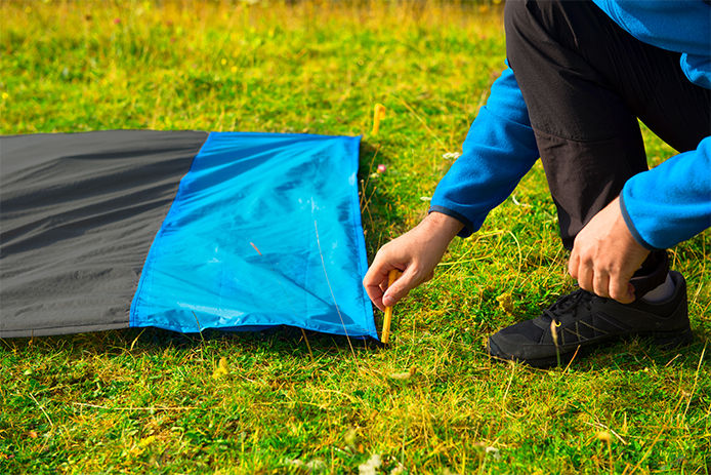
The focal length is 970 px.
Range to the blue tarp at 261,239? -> Approximately 1.59 metres.
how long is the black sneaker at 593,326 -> Approximately 0.28 metres.
